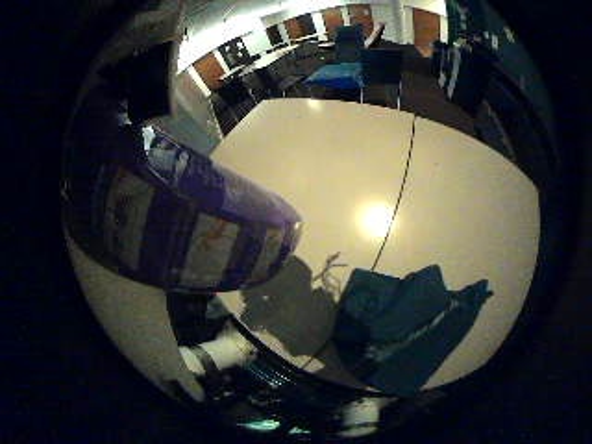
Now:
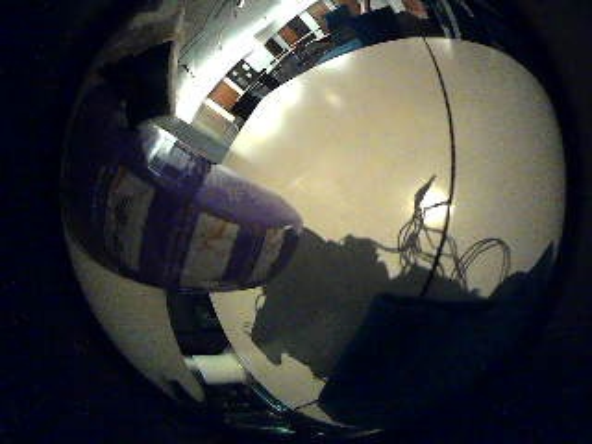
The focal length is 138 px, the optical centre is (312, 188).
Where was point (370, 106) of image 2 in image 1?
[358, 168]
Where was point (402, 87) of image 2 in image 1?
[380, 161]
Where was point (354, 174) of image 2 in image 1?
[343, 211]
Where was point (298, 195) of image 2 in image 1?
[308, 214]
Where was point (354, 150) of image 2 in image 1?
[344, 196]
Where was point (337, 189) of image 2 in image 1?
[333, 216]
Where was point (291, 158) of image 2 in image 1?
[300, 185]
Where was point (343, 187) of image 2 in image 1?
[337, 216]
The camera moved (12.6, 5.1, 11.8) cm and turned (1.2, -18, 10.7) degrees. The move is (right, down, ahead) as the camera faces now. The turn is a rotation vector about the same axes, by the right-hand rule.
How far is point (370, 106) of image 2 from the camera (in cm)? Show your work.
In image 1: (358, 168)
Lens distortion: too large to triangulate
Estimated depth ≈ 18.8 cm
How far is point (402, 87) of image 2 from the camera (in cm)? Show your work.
In image 1: (380, 161)
Lens distortion: too large to triangulate
Estimated depth ≈ 16.4 cm
